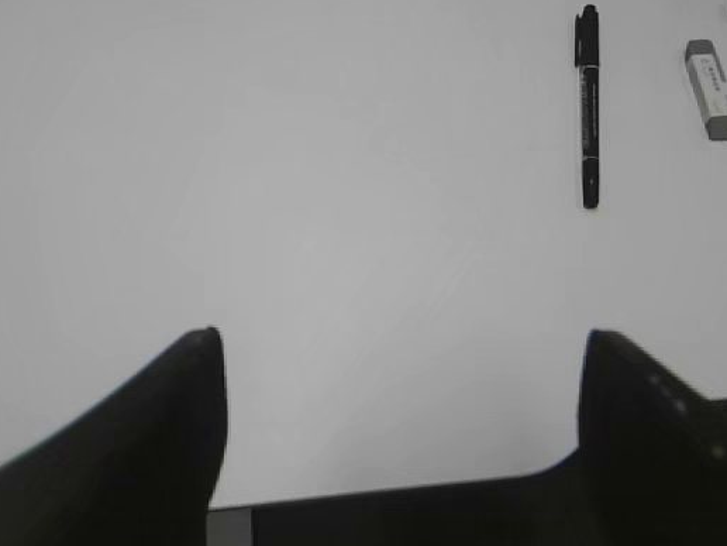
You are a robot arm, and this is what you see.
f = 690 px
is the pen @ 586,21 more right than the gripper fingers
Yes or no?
yes
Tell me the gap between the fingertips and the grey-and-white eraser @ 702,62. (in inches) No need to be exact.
15 in away.
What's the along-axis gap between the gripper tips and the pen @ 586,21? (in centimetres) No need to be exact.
Close to 34 cm.
